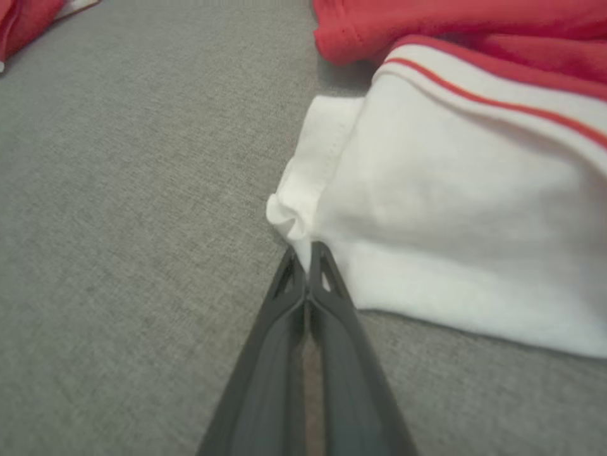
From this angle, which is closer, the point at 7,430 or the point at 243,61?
the point at 7,430

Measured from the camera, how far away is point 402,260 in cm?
9.2

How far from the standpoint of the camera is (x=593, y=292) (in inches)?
3.05

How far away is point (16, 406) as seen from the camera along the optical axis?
8.9cm

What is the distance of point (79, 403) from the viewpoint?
0.087m

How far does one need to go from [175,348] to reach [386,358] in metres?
0.060

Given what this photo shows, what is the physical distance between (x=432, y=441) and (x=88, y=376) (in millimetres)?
97

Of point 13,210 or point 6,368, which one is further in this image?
point 13,210

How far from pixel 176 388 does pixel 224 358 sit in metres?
0.015

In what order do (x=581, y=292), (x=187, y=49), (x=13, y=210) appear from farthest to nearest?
(x=187, y=49)
(x=13, y=210)
(x=581, y=292)

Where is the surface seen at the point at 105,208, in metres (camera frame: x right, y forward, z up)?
(-0.081, 0.123, 0.008)

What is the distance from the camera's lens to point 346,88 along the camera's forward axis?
145 millimetres

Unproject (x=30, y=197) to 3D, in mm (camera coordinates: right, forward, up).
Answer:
(-124, 135, 14)

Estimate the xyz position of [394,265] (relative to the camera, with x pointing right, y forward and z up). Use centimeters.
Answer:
(2.7, 9.2, -1.1)

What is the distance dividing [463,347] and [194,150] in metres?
0.122

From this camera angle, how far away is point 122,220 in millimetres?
119

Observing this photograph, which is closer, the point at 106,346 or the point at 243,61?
the point at 106,346

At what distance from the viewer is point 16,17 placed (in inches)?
9.03

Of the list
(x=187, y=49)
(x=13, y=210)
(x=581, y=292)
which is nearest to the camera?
(x=581, y=292)

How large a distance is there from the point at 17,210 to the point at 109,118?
0.062m

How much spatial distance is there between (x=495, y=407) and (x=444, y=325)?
0.021m

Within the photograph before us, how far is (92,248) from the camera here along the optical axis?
0.114 metres

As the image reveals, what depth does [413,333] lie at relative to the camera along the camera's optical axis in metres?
0.084
